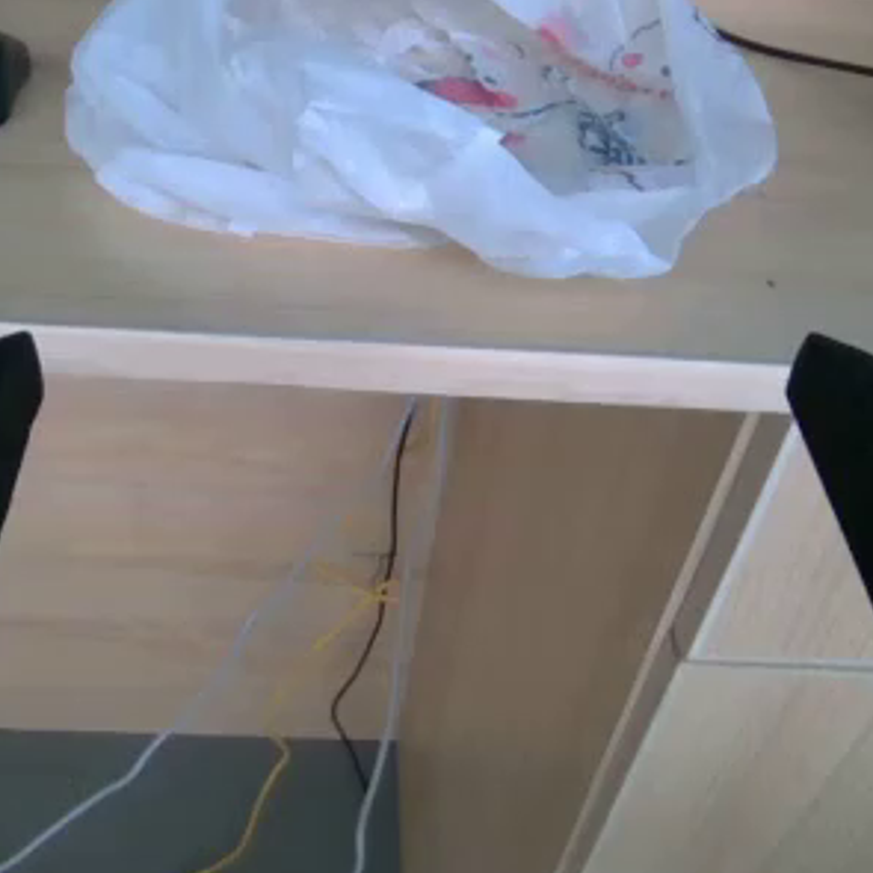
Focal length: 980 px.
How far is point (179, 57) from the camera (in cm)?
37.8
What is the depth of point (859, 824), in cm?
49.5
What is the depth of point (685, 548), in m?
0.405
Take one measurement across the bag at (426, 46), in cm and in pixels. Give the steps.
True size ≈ 29.2 cm
Edge pixels: (113, 2), (758, 94)
Size in the image = √((758 − 113)² + (94 − 2)²) = 652 px
